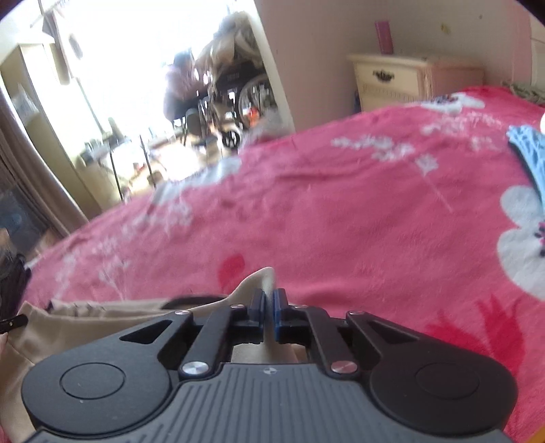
How far away does the point at (325, 103) sit from the point where this was shot? Reply in plain English. Answer: Its depth is about 50.1 inches.
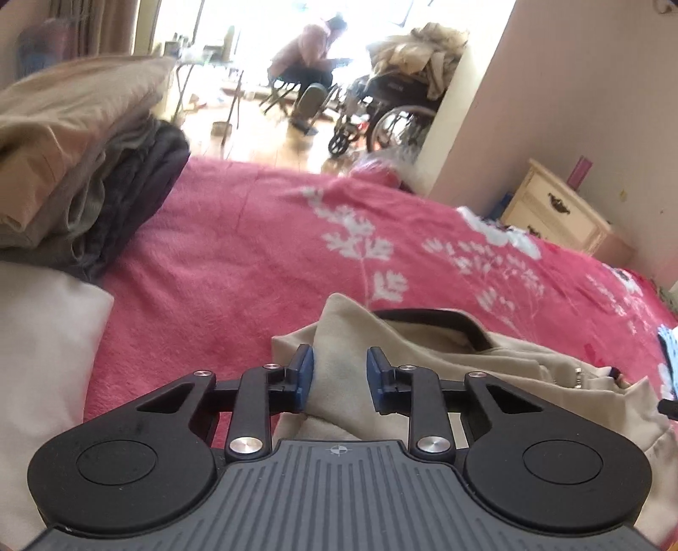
How far away does the point at (258, 113) sit from the point where this was shot? Reply in plain English. Answer: Its depth is about 86.4 inches.
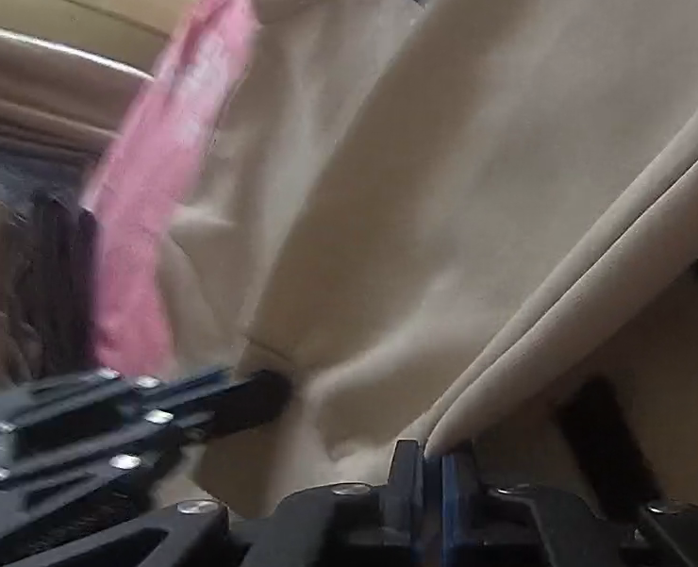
How far away does the point at (291, 170) sit from the point where this was shot? Reply in plain English. Answer: Its depth is about 11.8 inches.
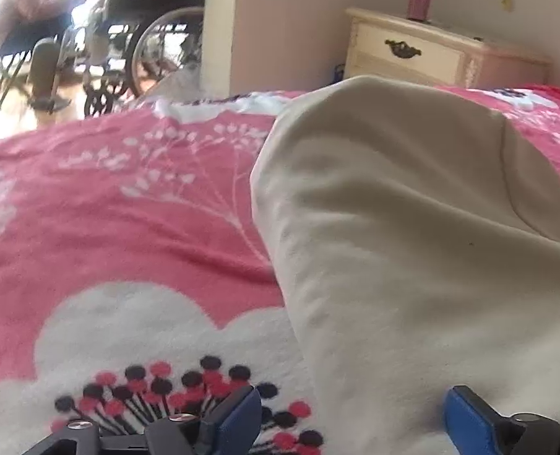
How far away does the point at (383, 60) sit from the point where this was shot? Reply in plain English. Answer: Its depth is about 54.2 inches.
